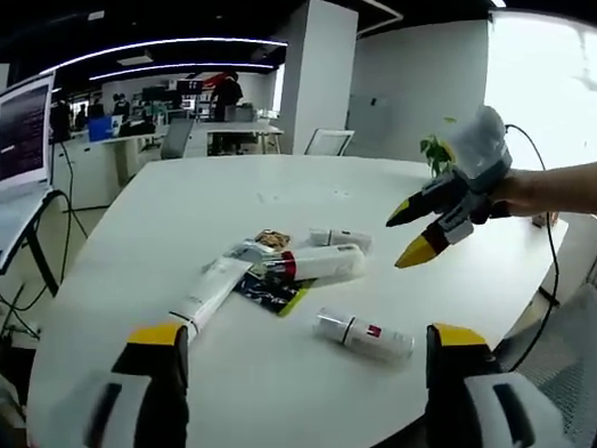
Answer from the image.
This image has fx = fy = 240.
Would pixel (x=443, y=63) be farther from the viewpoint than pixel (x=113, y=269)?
yes

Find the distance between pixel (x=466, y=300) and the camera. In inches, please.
12.9

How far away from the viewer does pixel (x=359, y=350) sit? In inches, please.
9.9

